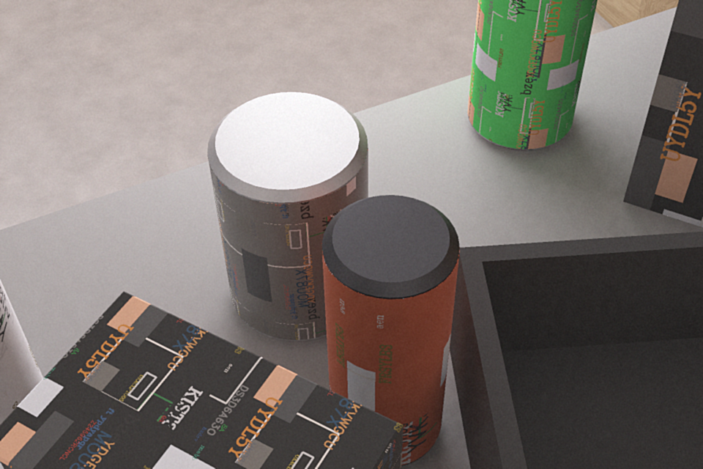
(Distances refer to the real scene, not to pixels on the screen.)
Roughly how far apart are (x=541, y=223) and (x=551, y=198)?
0.022 meters

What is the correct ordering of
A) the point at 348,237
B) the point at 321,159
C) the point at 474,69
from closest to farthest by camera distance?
the point at 348,237, the point at 321,159, the point at 474,69

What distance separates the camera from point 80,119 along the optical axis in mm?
2034

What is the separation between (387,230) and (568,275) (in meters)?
0.119

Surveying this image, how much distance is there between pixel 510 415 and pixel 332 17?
77.38 inches

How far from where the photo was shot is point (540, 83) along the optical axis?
557 millimetres

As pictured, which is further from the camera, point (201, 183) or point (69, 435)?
point (201, 183)

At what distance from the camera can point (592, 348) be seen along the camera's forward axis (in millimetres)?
497

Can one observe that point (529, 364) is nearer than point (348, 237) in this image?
No

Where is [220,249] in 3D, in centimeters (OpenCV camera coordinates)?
(-7.4, 0.8, 54.9)

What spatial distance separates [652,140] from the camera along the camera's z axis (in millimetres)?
530

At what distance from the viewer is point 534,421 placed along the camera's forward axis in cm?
46.9

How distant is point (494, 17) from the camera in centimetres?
53.9

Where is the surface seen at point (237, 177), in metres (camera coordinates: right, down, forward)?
(-0.050, -0.025, 0.431)

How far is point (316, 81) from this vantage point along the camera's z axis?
6.912 feet

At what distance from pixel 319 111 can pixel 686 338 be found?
22.1cm

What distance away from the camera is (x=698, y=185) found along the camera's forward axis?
0.536 meters
